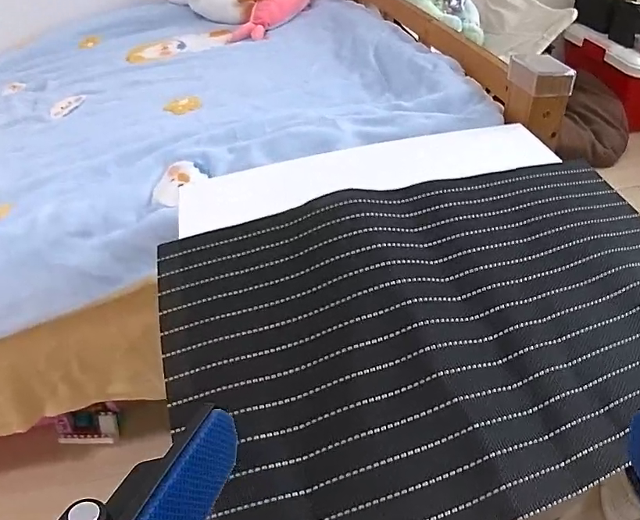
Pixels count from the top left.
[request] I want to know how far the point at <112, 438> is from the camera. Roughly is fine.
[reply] I'd say 78 centimetres.
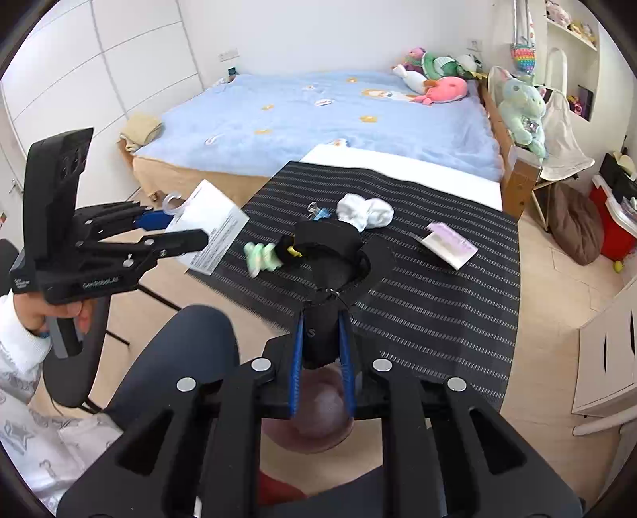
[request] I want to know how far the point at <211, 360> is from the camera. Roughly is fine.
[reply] I'd say 32 centimetres.
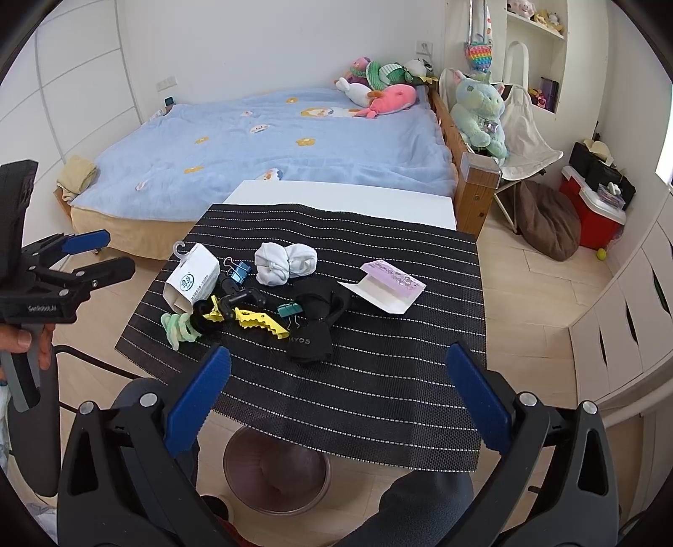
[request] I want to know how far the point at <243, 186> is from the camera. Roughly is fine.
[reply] I'd say 46 centimetres.
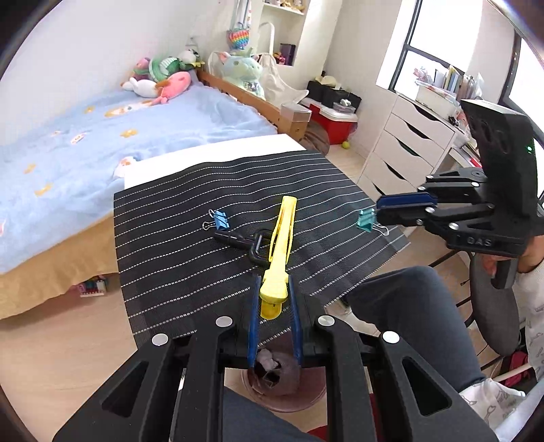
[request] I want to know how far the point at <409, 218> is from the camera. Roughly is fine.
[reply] I'd say 15 centimetres.
